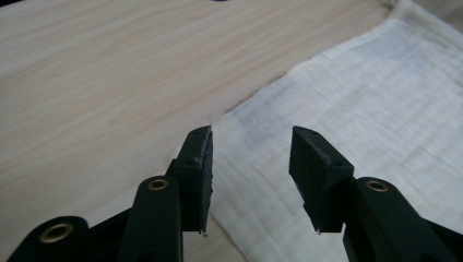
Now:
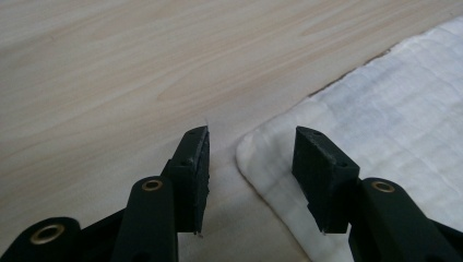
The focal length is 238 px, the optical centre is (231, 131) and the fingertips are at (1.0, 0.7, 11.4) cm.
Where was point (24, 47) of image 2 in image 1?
out of view
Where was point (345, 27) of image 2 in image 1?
[255, 56]
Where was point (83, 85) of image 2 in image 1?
[47, 116]
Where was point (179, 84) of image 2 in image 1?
[127, 110]
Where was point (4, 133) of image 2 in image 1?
out of view
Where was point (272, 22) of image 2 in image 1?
[200, 54]
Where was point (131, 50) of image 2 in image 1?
[87, 84]
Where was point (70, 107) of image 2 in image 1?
[37, 135]
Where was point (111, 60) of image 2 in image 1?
[70, 94]
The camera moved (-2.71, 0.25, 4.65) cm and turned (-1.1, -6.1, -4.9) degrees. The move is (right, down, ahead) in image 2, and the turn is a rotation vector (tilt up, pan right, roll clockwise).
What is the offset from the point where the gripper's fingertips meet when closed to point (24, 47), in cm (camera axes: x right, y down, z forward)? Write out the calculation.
Match in image 1: out of view, so can't triangulate
Estimated depth ≈ 15.3 cm
Right of the camera ≈ -13.5 cm
Down from the camera ≈ -5.5 cm
Offset = (right, down, depth) - fingertips = (-13.5, -5.5, 15.3) - (1.0, 0.7, 11.4) = (-14.5, -6.2, 3.9) cm
Between the fingers? no
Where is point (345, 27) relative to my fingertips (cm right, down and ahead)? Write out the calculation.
Match in image 1: (255, 56)
Lens distortion: small
Corrected for the turn = (255, 56) rotated by (1.1, 6.1, 4.9) degrees = (288, 53)
Parallax in x = 288 - 345 = -57 px
Pixels from centre = 288 - 231 = 57 px
Depth = (focal length · move right - pixels from centre · move ahead) / parallax = (238 · (-2.71) - 57 · 4.65) / (-57) = (-644.98 - 265.05) / (-57) = -910.03 / (-57) = 16.0 cm
Right of the camera = (x - centre x) · depth / focal length = (345 - 231) · 16.0 / 238 = 7.7 cm
Down from the camera = (y - centre y) · depth / focal length = (27 - 131) · 16.0 / 238 = -7.0 cm
Offset = (right, down, depth) - fingertips = (7.7, -7.0, 16.0) - (1.0, 0.7, 11.4) = (6.7, -7.7, 4.6) cm
Between the fingers? no
